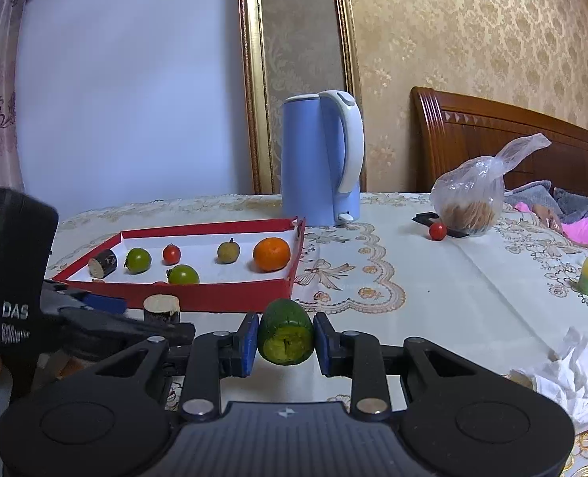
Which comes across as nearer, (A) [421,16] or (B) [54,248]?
(B) [54,248]

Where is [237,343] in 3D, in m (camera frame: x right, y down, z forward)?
(-0.019, 0.036, 0.097)

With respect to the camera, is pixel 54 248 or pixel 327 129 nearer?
pixel 327 129

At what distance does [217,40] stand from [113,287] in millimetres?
1089

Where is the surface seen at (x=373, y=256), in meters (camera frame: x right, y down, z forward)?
(0.105, 0.024, 0.382)

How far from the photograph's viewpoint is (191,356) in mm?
76

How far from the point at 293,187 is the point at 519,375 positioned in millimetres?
446

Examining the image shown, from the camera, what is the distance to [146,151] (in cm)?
108.0

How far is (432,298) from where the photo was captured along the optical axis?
275 millimetres

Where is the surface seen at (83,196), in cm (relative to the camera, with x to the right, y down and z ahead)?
(-96.4, -20.5, 110.3)

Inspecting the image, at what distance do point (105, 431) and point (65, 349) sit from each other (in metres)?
0.113

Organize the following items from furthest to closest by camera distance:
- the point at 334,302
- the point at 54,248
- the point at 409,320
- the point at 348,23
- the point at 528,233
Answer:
the point at 348,23 → the point at 54,248 → the point at 528,233 → the point at 334,302 → the point at 409,320

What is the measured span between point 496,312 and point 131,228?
688mm

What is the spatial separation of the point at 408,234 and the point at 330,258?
6.08 inches

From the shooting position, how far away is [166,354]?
0.081 m

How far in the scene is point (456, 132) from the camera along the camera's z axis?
0.994m

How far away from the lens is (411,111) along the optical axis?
105.5cm

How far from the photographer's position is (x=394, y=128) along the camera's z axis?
107.4 centimetres

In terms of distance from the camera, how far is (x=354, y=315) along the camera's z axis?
0.860ft

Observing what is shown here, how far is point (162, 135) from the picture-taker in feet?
3.508

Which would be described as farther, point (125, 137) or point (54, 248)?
point (125, 137)

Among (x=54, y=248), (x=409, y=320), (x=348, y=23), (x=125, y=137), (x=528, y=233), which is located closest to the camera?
(x=409, y=320)

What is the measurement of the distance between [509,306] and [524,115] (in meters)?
1.354
